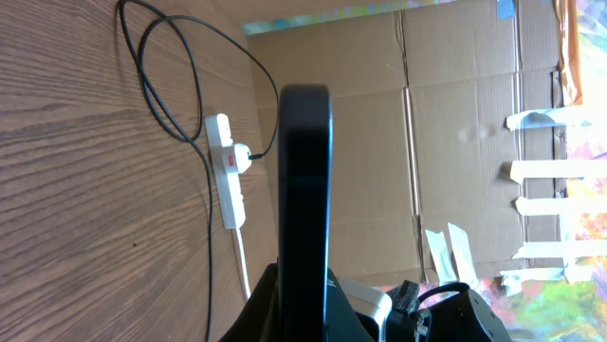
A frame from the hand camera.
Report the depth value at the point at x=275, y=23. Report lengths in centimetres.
Roughly 88.0 cm.
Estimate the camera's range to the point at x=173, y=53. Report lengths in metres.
The depth is 0.449 m.
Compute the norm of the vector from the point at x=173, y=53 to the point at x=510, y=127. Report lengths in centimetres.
Roughly 89.7 cm.
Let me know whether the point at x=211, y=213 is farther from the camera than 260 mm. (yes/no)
Yes.
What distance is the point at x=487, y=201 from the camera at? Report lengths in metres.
0.921 m from the camera.
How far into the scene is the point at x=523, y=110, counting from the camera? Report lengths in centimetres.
The depth is 86.9 cm.
